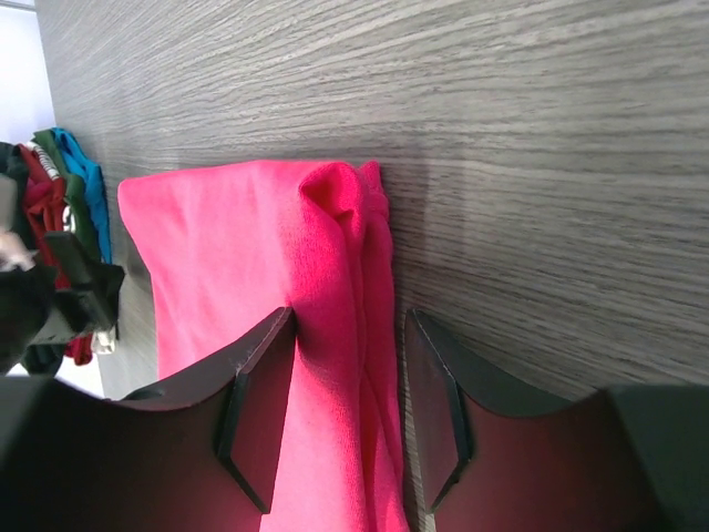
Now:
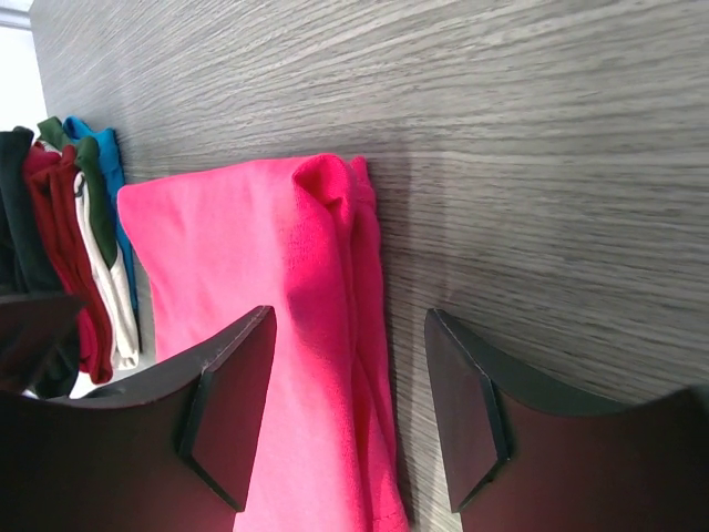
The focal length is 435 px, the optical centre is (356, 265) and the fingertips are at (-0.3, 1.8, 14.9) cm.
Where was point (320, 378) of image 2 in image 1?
[326, 399]
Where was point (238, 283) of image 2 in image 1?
[241, 289]
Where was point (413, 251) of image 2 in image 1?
[428, 265]
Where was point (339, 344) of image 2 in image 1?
[347, 362]
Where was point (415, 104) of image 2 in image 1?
[436, 107]
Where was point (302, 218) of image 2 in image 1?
[310, 232]
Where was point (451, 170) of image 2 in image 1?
[473, 181]
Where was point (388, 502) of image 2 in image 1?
[393, 525]
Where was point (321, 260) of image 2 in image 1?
[330, 275]
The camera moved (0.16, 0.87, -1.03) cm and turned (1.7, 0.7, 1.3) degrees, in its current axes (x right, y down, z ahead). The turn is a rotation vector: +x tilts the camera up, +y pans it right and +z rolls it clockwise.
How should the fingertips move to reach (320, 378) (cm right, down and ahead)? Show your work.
In image 1: (326, 399)
Lens distortion: small
Corrected for the turn = (326, 399) rotated by (-1.7, -0.7, -1.3) degrees = (324, 414)
Parallax in y = 414 - 378 = 36 px
Pixels from centre = 414 - 265 = 149 px
Depth = (focal length * move down - pixels from centre * move ahead) / parallax = (435 * 0.87 - 149 * (-1.03)) / 36 = (378.45 - (-153.47)) / 36 = 531.92 / 36 = 14.8 cm
Right of the camera = (x - centre x) * depth / focal length = (320 - 356) * 14.8 / 435 = -1.2 cm
Down from the camera = (y - centre y) * depth / focal length = (378 - 265) * 14.8 / 435 = 3.8 cm
Offset = (right, down, depth) - fingertips = (-1.2, 3.8, 14.8) - (-0.3, 1.8, 14.9) = (-0.9, 2.0, -0.1) cm
Between the fingers? maybe
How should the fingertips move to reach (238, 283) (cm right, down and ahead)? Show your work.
In image 1: (241, 289)
Lens distortion: small
Corrected for the turn = (241, 289) rotated by (-1.7, -0.7, -1.3) degrees = (236, 305)
Parallax in y = 305 - 283 = 22 px
Pixels from centre = 305 - 265 = 40 px
Depth = (focal length * move down - pixels from centre * move ahead) / parallax = (435 * 0.87 - 40 * (-1.03)) / 22 = (378.45 - (-41.2)) / 22 = 419.65 / 22 = 19.1 cm
Right of the camera = (x - centre x) * depth / focal length = (238 - 356) * 19.1 / 435 = -5.2 cm
Down from the camera = (y - centre y) * depth / focal length = (283 - 265) * 19.1 / 435 = 0.8 cm
Offset = (right, down, depth) - fingertips = (-5.2, 0.8, 19.1) - (-0.3, 1.8, 14.9) = (-4.9, -1.0, 4.2) cm
Between the fingers? no
